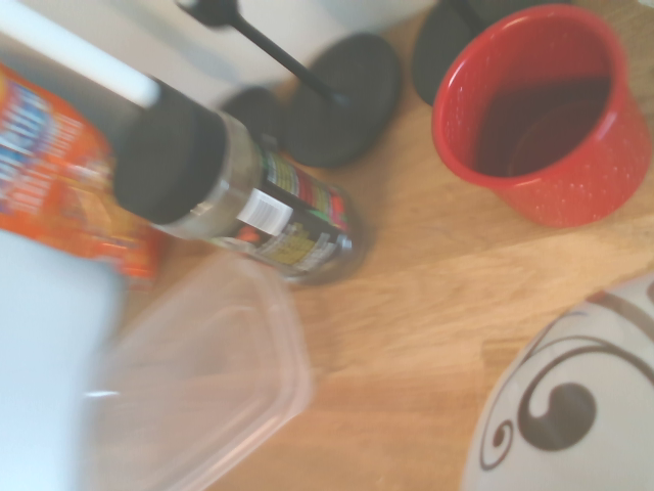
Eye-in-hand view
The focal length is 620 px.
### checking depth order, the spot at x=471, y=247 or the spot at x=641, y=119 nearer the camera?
spot at x=641, y=119

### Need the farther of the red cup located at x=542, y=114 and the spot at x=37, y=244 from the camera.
spot at x=37, y=244

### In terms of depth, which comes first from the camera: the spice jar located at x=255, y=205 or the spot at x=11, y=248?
spice jar located at x=255, y=205

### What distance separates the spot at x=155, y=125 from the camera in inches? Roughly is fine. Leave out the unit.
13

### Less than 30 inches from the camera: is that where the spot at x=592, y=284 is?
Yes

